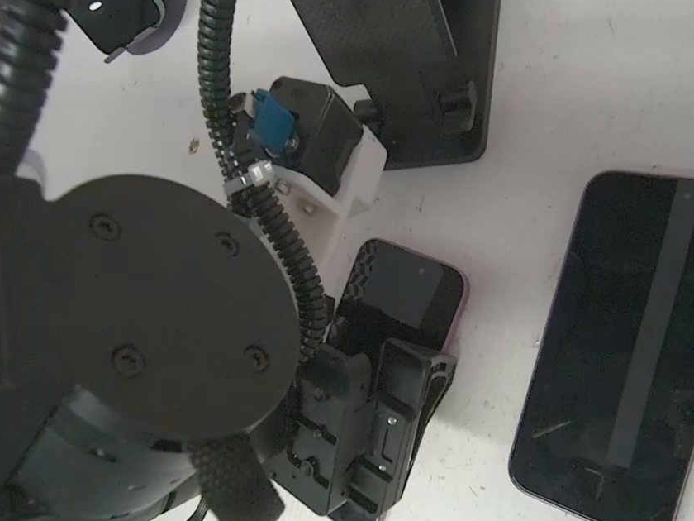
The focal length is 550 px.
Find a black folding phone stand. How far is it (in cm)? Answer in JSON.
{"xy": [399, 1], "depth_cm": 23.9}
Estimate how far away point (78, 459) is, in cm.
10.3
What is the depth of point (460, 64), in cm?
30.4
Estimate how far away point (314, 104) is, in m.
0.197
